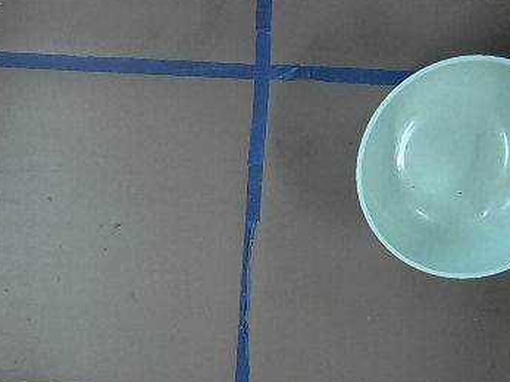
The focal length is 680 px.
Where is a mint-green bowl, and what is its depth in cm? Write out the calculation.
Location: (471, 150)
Opposite edges: (469, 56), (469, 276)
Span in pixels = 276 - 56 = 220 px
Real span ≈ 13.4 cm
Depth = focal length × real span / span in pixels = 680 × 13.4 / 220 = 41.4 cm
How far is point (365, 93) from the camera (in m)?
0.456
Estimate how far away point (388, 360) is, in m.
0.495
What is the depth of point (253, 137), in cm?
46.3
